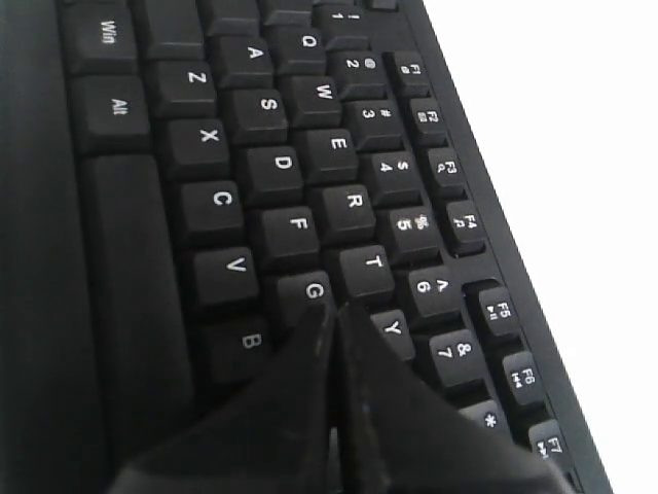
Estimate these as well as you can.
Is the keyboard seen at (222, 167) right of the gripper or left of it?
Left for the keyboard seen at (222, 167).
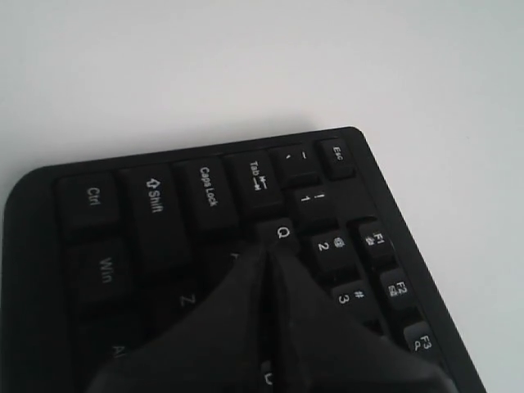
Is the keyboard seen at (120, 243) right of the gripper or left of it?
Left for the keyboard seen at (120, 243).
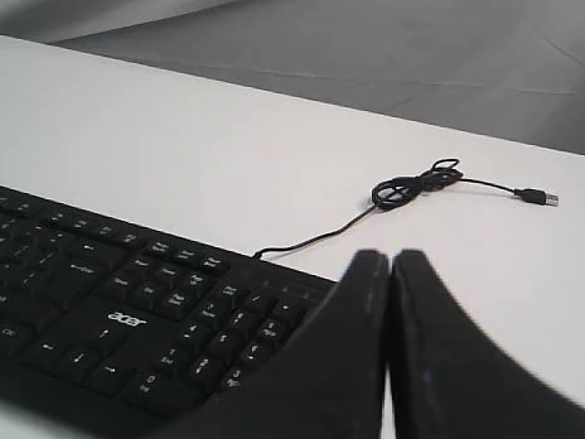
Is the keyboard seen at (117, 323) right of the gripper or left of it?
Left for the keyboard seen at (117, 323).
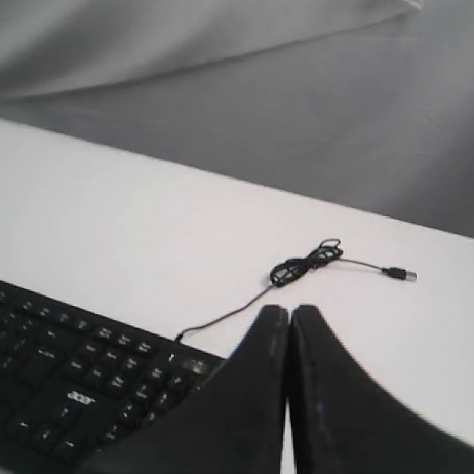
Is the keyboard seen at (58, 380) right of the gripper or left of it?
Left for the keyboard seen at (58, 380).
